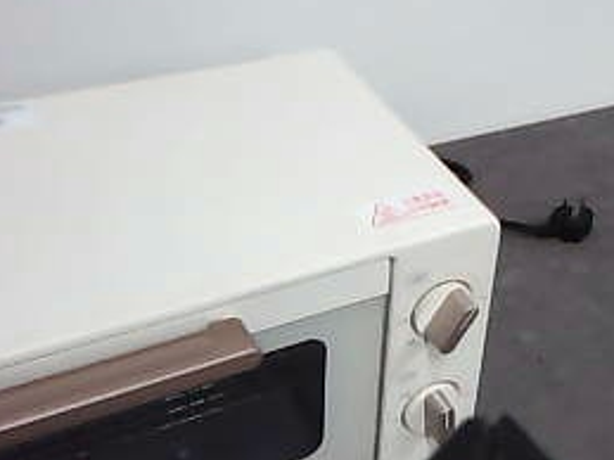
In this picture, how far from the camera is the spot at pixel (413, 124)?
approx. 97.0 centimetres
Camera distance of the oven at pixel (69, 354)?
approx. 47.9 centimetres
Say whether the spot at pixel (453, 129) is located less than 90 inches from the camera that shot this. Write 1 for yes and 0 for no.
1
